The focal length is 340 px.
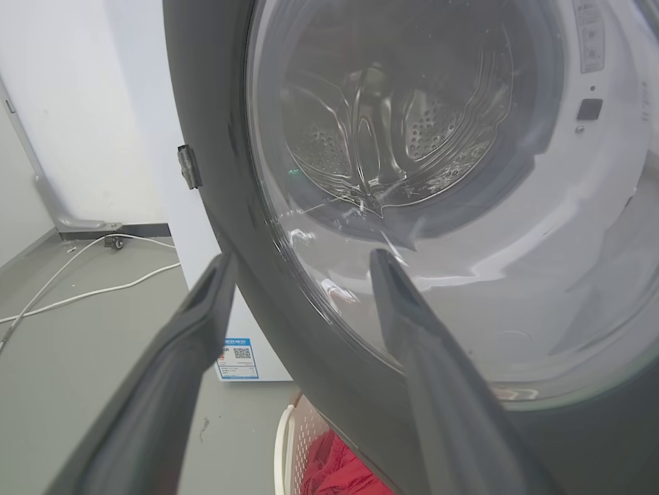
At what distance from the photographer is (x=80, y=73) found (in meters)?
0.850

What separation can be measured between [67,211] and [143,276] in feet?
1.349

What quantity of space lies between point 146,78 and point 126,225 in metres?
0.934

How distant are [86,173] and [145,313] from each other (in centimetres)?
52.6

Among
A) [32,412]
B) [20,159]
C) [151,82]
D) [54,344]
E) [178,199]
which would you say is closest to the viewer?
[151,82]

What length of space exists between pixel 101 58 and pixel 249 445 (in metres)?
0.985

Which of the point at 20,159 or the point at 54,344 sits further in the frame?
the point at 20,159

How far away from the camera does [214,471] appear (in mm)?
524

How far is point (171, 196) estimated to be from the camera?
0.411m

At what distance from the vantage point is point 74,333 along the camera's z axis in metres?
0.786

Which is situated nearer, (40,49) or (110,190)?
(40,49)

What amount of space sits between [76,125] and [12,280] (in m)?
0.491

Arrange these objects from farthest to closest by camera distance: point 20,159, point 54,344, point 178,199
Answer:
1. point 20,159
2. point 54,344
3. point 178,199

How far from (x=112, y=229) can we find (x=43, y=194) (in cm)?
23.1

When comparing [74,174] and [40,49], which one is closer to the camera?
[40,49]

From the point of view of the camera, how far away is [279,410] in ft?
1.976

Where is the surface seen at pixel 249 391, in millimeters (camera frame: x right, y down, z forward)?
(-152, 272, 638)

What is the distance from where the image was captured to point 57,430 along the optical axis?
0.586m

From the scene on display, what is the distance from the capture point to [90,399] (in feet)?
2.093

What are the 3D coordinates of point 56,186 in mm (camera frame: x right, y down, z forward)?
(-882, -196, 1031)

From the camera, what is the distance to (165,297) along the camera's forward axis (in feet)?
2.906

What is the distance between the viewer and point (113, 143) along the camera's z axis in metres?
0.957

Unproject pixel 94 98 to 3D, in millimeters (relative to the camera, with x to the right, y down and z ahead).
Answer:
(-656, -415, 886)
